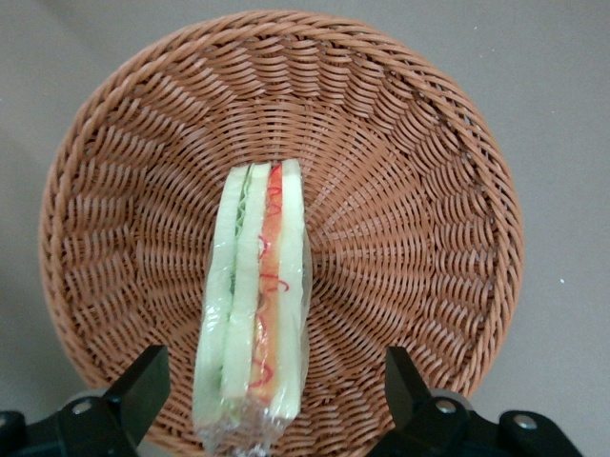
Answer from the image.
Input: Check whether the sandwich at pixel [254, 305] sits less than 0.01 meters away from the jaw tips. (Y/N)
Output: N.
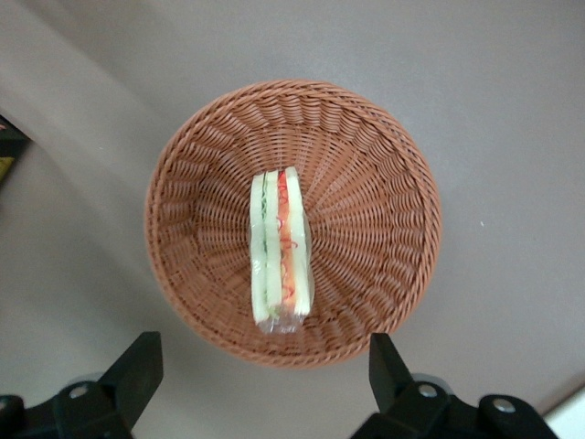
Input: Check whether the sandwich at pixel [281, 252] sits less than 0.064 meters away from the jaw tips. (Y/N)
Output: N.
